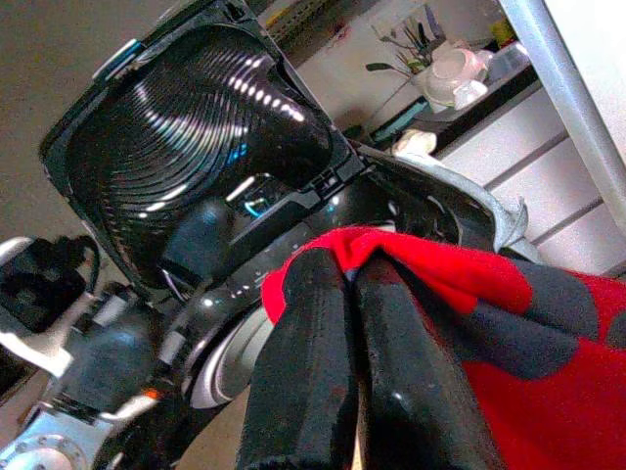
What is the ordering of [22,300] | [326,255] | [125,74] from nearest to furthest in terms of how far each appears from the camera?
[326,255] → [22,300] → [125,74]

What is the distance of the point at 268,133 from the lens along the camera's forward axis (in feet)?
2.287

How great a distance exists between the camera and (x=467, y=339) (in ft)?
0.292

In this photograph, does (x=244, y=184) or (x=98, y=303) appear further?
(x=244, y=184)

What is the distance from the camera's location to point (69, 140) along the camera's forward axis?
0.707 meters

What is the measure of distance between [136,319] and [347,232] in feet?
0.582

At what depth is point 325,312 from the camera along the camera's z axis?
0.067m

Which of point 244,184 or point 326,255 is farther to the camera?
point 244,184

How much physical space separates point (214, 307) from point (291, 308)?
74.8 cm

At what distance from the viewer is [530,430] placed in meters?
0.090

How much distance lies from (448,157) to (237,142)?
42.0 centimetres

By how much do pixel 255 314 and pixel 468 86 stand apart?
0.762m

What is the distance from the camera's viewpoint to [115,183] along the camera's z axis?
2.367 ft

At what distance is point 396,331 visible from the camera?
63mm

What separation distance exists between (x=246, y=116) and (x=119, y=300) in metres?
0.516

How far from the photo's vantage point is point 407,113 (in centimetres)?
131.9

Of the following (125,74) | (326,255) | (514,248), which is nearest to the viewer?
(326,255)

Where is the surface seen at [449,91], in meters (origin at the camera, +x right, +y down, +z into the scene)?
(0.357, -0.360, 1.025)

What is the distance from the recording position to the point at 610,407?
0.086 meters

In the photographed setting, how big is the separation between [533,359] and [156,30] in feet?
2.438

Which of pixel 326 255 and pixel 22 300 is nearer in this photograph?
pixel 326 255

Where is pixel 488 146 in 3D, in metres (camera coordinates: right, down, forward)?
(0.351, -0.166, 0.784)

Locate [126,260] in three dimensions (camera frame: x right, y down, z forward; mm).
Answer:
(-358, 59, 762)
